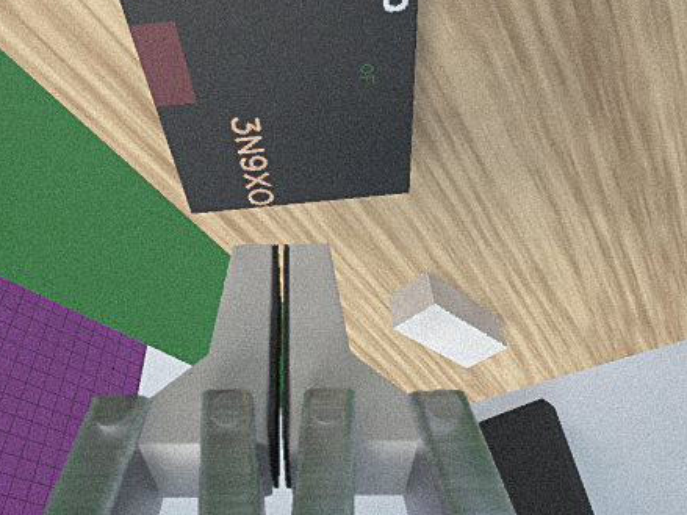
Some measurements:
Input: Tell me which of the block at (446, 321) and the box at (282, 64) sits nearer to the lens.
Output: box
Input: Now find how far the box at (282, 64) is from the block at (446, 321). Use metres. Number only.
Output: 0.150
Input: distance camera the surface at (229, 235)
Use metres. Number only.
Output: 0.238
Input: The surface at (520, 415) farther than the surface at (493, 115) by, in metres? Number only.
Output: 1.909
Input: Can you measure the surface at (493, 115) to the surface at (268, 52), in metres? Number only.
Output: 0.090
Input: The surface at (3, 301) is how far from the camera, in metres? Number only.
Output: 0.596
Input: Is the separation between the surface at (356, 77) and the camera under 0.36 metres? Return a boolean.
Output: True
